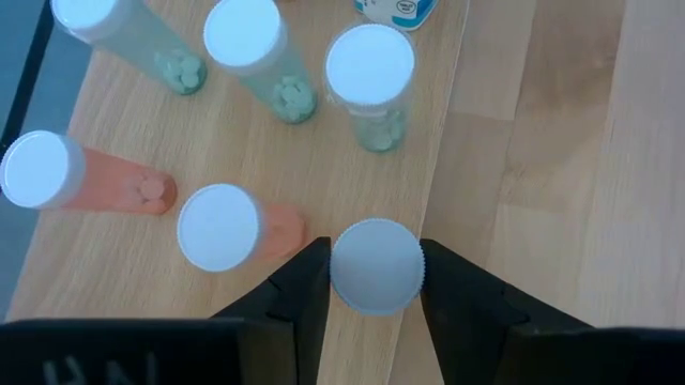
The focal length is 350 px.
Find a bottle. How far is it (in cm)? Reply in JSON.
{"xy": [248, 42], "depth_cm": 10.8}
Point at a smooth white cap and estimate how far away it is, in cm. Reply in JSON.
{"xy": [219, 218], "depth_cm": 10.2}
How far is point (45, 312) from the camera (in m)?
0.175
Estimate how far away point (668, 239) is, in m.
0.178
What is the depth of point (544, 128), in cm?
19.4
